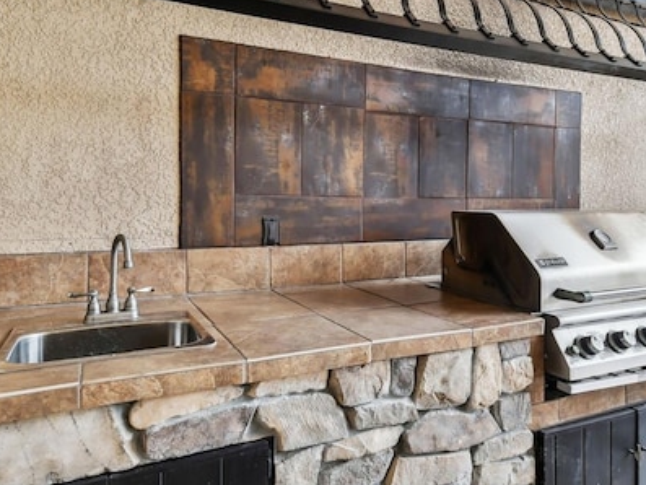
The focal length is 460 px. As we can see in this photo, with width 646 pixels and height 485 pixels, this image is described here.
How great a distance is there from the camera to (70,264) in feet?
5.08

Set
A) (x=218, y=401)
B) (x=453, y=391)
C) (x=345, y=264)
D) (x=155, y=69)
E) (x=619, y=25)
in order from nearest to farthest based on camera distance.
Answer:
(x=218, y=401)
(x=453, y=391)
(x=155, y=69)
(x=345, y=264)
(x=619, y=25)

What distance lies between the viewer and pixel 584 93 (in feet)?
8.46

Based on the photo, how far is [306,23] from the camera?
1.19m

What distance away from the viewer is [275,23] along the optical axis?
1.81 metres

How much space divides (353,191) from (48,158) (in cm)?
118

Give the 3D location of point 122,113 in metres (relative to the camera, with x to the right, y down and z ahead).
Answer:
(-0.72, -0.47, 1.60)

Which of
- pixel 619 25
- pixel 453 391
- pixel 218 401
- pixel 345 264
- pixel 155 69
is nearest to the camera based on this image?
pixel 218 401

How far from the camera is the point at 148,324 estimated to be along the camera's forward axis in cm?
144

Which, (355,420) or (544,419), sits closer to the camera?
(355,420)

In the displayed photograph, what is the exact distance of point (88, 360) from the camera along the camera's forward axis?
1058mm

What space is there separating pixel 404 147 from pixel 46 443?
172cm

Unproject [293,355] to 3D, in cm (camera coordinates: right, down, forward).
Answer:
(-7, 26, 112)

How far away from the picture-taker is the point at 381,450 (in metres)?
1.26

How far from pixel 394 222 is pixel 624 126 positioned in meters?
1.66

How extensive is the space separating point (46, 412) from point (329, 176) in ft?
4.44

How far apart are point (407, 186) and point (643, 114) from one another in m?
1.73

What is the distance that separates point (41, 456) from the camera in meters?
0.91

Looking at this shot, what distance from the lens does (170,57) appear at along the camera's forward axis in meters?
1.65

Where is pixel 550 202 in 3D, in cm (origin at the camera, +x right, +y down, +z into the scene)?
(121, -22, 251)

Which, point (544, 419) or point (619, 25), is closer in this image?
point (544, 419)

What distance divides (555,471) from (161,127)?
1761 millimetres

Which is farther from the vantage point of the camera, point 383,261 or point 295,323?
point 383,261
